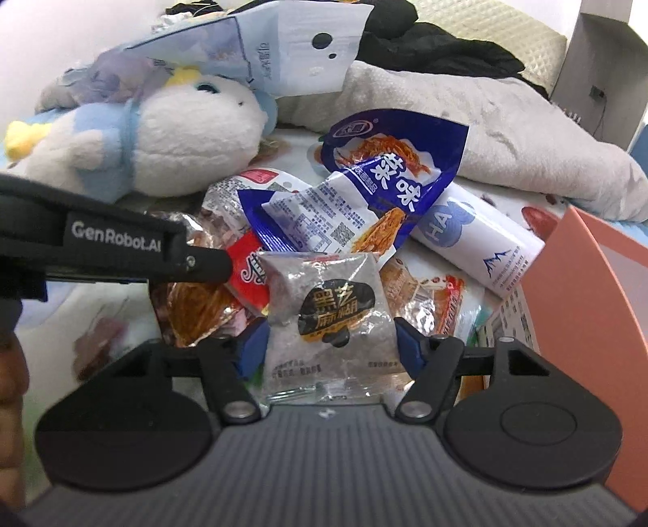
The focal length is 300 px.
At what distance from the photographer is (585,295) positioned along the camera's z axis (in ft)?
0.324

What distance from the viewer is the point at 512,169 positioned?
1.071ft

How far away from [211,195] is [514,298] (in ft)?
0.711

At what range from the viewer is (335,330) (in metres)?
0.135

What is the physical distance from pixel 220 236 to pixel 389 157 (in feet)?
0.433

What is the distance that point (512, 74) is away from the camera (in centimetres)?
52.4

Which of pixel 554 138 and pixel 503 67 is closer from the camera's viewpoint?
pixel 554 138

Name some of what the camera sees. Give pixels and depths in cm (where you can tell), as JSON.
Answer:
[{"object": "grey blanket", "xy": [485, 114], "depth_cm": 38.2}, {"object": "orange-pink box", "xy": [595, 300]}, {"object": "white spray bottle", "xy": [477, 243], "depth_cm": 21.4}, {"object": "red packet", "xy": [247, 272], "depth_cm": 17.0}, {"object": "black label", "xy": [327, 308], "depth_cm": 14.1}, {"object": "pale printed bag", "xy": [263, 53], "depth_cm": 21.4}]

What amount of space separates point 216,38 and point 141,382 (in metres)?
0.240

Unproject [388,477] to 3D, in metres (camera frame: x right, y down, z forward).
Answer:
(0.010, 0.037, 0.038)

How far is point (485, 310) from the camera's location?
21.0 centimetres

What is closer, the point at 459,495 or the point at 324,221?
the point at 459,495

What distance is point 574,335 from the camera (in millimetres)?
99

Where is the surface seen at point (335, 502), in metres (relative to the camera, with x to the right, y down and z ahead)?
(0.001, 0.038, 0.034)

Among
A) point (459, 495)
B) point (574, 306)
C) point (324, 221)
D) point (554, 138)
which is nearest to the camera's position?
point (459, 495)

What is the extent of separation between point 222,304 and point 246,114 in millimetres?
159

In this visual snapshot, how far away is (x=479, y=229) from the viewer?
8.38 inches

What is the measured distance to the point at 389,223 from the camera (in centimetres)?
20.5
